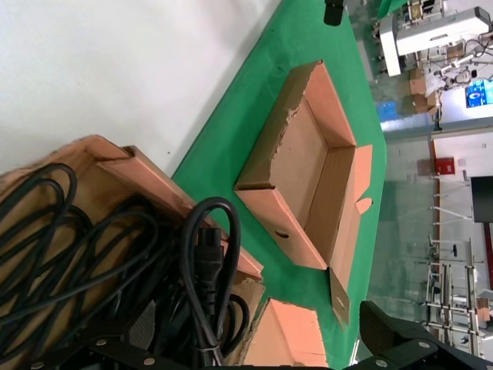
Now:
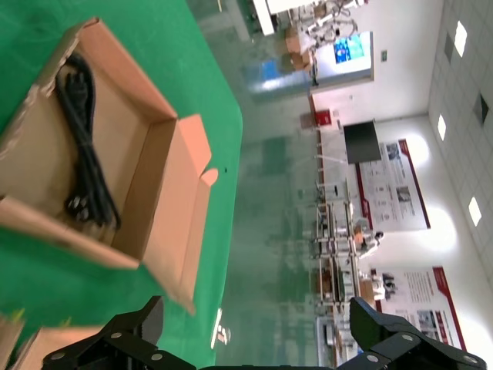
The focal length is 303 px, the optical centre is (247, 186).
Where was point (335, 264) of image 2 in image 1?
[448, 339]
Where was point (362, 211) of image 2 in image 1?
[489, 282]
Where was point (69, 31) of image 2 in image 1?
[298, 70]
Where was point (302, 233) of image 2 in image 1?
[407, 291]
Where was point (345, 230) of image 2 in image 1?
[465, 299]
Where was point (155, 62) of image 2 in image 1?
hidden
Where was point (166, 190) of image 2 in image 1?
[345, 207]
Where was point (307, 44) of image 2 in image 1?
[435, 86]
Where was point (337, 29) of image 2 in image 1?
[473, 71]
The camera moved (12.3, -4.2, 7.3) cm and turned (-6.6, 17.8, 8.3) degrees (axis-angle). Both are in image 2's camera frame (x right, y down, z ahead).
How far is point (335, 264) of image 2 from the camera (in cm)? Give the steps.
Same point in image 1: (448, 339)
Lens distortion: small
Corrected for the turn = (448, 339) rotated by (6.6, -17.8, -8.3) degrees = (341, 261)
Disparity in x = 341 - 335 = 6 px, too small to triangulate
Depth ~ 464.0 cm
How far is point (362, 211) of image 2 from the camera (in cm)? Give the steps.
Same point in image 1: (489, 282)
Lens distortion: small
Corrected for the turn = (489, 282) rotated by (6.6, -17.8, -8.3) degrees = (366, 209)
Disparity in x = 366 - 362 = 4 px, too small to triangulate
Depth ~ 535.4 cm
